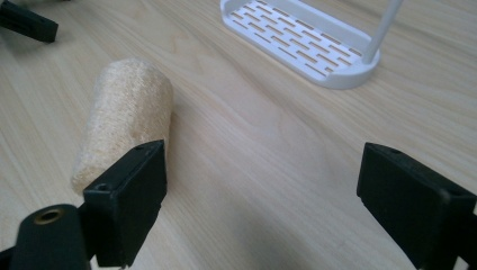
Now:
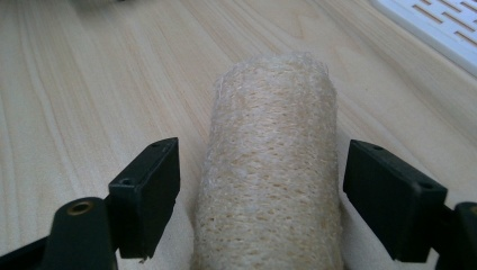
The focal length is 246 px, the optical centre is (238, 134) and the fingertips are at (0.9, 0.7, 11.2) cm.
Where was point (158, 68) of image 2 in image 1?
[75, 84]
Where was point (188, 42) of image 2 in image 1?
[97, 65]
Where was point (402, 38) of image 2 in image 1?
[239, 44]
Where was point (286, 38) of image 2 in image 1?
[164, 54]
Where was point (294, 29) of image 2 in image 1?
[170, 48]
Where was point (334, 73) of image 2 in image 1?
[193, 71]
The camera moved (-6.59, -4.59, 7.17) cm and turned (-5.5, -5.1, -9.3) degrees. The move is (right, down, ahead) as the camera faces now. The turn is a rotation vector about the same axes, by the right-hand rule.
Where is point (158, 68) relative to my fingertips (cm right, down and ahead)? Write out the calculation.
In image 1: (75, 84)
Lens distortion: small
Without the rotation = (75, 84) rotated by (5.5, 5.1, 9.3) degrees = (112, 39)
Disparity in x = 112 − 158 = -46 px
Pixels from centre = 112 − 238 = -126 px
Depth = (focal length × move right − pixels from centre × move ahead) / disparity = (246 × (-6.59) − (-126) × 7.17) / (-46) = (-1621.14 − (-903.42)) / (-46) = -717.72 / (-46) = 15.6 cm
Right of the camera = (x − centre x) × depth / focal length = (158 − 238) × 15.6 / 246 = -5.1 cm
Down from the camera = (y − centre y) × depth / focal length = (68 − 134) × 15.6 / 246 = -4.2 cm
Offset = (right, down, depth) − fingertips = (-5.1, -4.2, 15.6) − (0.9, 0.7, 11.2) = (-6.0, -4.9, 4.4) cm
Between the fingers? no
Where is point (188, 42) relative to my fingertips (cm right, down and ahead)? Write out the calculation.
In image 1: (97, 65)
Lens distortion: small
Without the rotation = (97, 65) rotated by (5.5, 5.1, 9.3) degrees = (135, 22)
Disparity in x = 135 − 188 = -53 px
Pixels from centre = 135 − 238 = -103 px
Depth = (focal length × move right − pixels from centre × move ahead) / disparity = (246 × (-6.59) − (-103) × 7.17) / (-53) = (-1621.14 − (-738.51)) / (-53) = -882.63 / (-53) = 16.7 cm
Right of the camera = (x − centre x) × depth / focal length = (188 − 238) × 16.7 / 246 = -3.4 cm
Down from the camera = (y − centre y) × depth / focal length = (42 − 134) × 16.7 / 246 = -6.2 cm
Offset = (right, down, depth) − fingertips = (-3.4, -6.2, 16.7) − (0.9, 0.7, 11.2) = (-4.3, -6.9, 5.5) cm
Between the fingers? no
